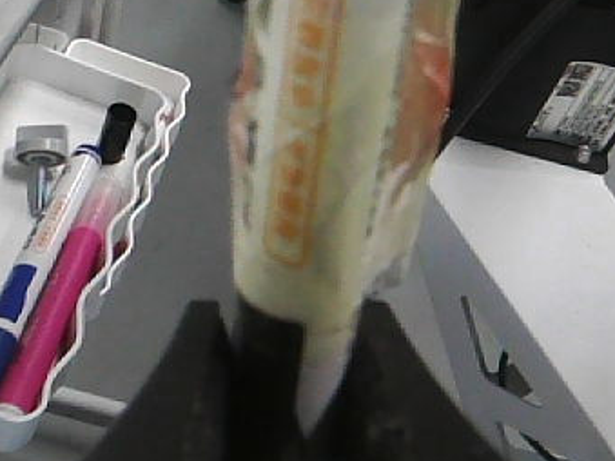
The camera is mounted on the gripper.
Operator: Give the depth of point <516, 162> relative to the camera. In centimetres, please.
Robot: 44.0 cm.
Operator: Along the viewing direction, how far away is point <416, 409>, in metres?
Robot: The depth is 0.090 m.
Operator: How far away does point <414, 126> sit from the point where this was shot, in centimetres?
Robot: 12.6 cm or so.
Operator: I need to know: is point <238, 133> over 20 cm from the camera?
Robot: no
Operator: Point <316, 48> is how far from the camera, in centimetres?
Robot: Maybe 8.2 cm.
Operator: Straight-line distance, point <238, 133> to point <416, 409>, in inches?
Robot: About 1.3 in, straight-line.
